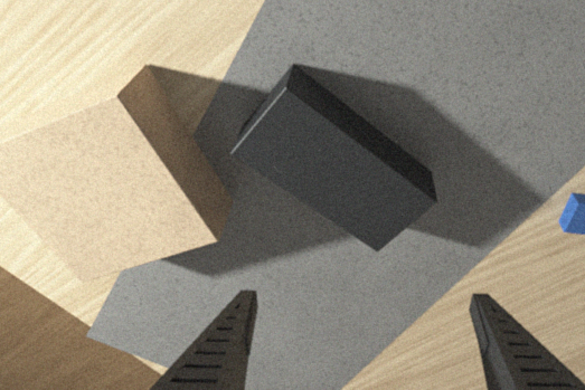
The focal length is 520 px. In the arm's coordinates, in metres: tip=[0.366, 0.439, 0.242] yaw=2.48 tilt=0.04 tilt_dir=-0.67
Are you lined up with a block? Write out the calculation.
Block: at (335, 161)
Spot straight below the gripper: (364, 64)
Error right in the image ≈ -0.015 m
Error up in the image ≈ -0.046 m
Image right, in the arm's axes = (cos(yaw), sin(yaw)) = (cos(2.48), sin(2.48)) = (-0.789, 0.614)
Image up, in the arm's axes = (-sin(yaw), cos(yaw)) = (-0.614, -0.789)
Move = error right · image right + error up · image up = -0.015 · (-0.789, 0.614) + (-0.046) · (-0.614, -0.789) = (0.040, 0.027) m
New position = tip + move = (0.366, 0.439) + (0.040, 0.027) = (0.406, 0.466) m
Distance to move = √(0.040² + 0.027²) = 0.048 m
Lined up (within 0.02 m)? 0.048 ≥ 0.02, so no
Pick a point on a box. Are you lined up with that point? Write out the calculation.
Box: at (109, 177)
Spot straight below the gripper: (364, 64)
Error right in the image ≈ -0.148 m
Error up in the image ≈ -0.058 m
Image right, in the arm's axes = (cos(yaw), sin(yaw)) = (cos(2.48), sin(2.48)) = (-0.789, 0.614)
Image up, in the arm's axes = (-sin(yaw), cos(yaw)) = (-0.614, -0.789)
Move = error right · image right + error up · image up = -0.148 · (-0.789, 0.614) + (-0.058) · (-0.614, -0.789) = (0.152, -0.045) m
New position = tip + move = (0.366, 0.439) + (0.152, -0.045) = (0.518, 0.394) m
Distance to move = √(0.152² + (-0.045)²) = 0.159 m
Lined up (within 0.02 m)? 0.159 ≥ 0.02, so no
